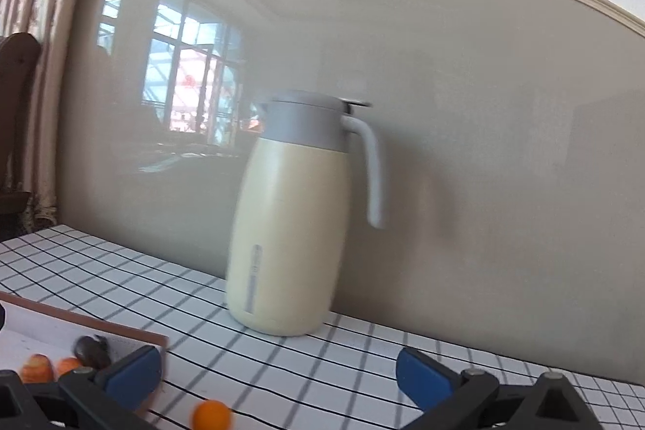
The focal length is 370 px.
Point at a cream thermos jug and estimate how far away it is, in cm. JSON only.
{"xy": [295, 191], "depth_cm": 37.0}
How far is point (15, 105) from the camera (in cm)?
55.0
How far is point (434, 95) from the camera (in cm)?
41.4
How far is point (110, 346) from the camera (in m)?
0.305
